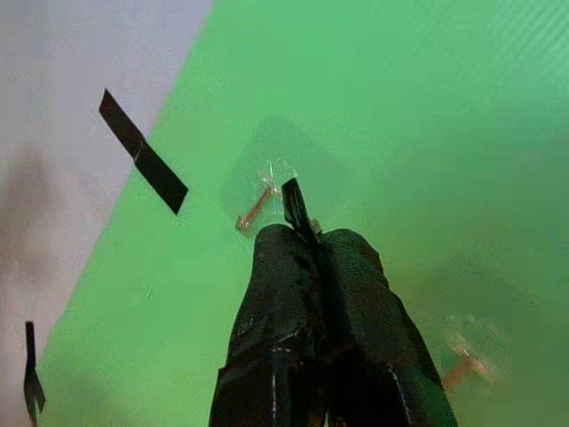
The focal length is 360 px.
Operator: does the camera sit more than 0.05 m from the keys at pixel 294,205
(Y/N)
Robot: Y.
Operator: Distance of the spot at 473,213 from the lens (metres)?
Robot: The camera is 0.12 m from the spot at 473,213.
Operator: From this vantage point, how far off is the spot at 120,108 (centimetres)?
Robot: About 24 cm.
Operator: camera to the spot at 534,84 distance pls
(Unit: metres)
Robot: That's 0.11 m.
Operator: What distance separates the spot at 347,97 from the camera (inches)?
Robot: Around 6 in.
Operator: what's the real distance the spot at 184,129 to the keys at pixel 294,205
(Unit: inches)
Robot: Around 5 in.
